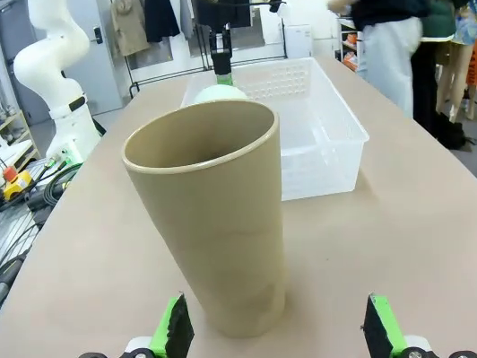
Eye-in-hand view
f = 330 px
more remote of the white basket and the tan cup - the white basket
gripper opening for the tan cup - 71 millimetres
the white basket at (x=287, y=83) → the tan cup at (x=203, y=164) length - 452 millimetres
